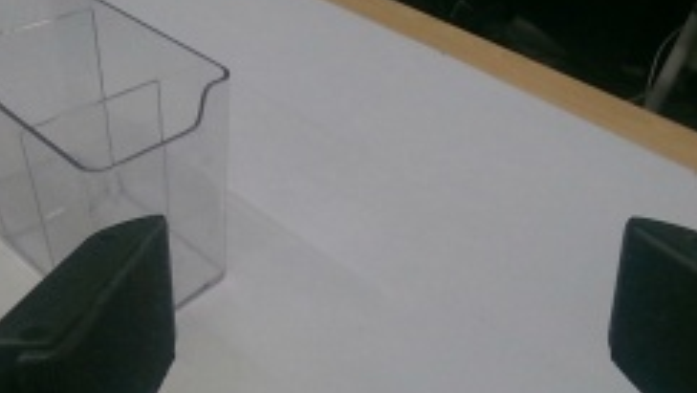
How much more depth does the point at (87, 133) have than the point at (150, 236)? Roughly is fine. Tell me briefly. 145 millimeters farther.
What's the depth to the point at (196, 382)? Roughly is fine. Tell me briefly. 234 millimeters, roughly.
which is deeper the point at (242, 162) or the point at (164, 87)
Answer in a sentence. The point at (242, 162) lies farther out.
